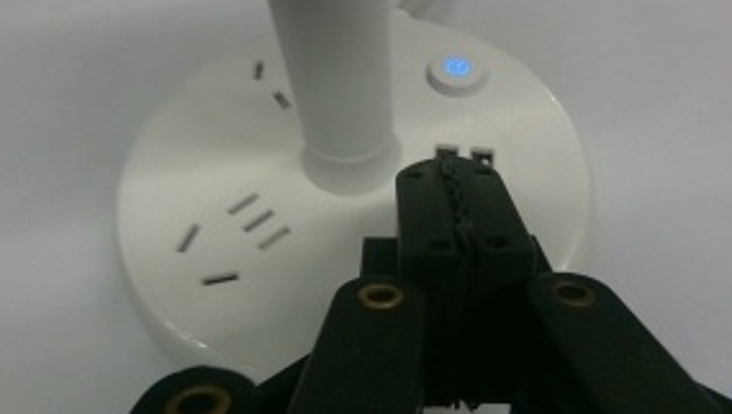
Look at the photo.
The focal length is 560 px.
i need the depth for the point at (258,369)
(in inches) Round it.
Around 4 in
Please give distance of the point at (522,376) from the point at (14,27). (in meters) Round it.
Around 0.24 m
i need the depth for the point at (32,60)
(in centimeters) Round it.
Around 21 cm
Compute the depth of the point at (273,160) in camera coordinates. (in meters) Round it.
Around 0.14 m
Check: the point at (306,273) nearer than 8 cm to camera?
No
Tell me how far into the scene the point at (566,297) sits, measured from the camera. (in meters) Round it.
Around 0.07 m
